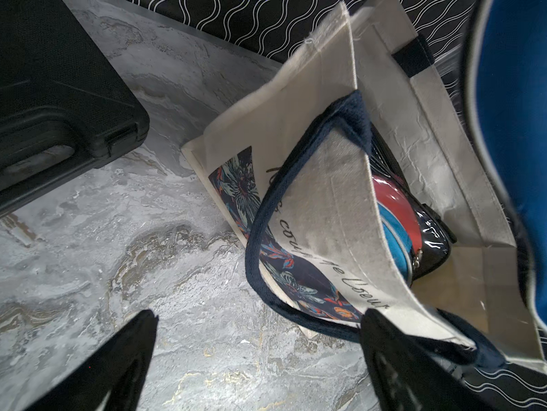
how much do we translate the arm in the plane at right angles to the fingers to target the black case at x=31, y=90
A: right 19.7 cm, then up 7.5 cm
B: left 19.7 cm, then down 7.5 cm
C: left 19.7 cm, then up 7.5 cm
D: right 19.7 cm, then down 7.5 cm
C
From where the fingers are now, what move reaches the bag at x=312, y=141? Give all three directions.
A: right 3.2 cm, then up 5.1 cm, then forward 8.2 cm
B: left 3.2 cm, then down 5.1 cm, then forward 8.2 cm
C: left 3.2 cm, then up 5.1 cm, then forward 8.2 cm
D: right 3.2 cm, then down 5.1 cm, then forward 8.2 cm
A
How far does the hand have to reach forward to get level with the black case at x=31, y=90?
A: 15.1 cm
B: 26.1 cm
A
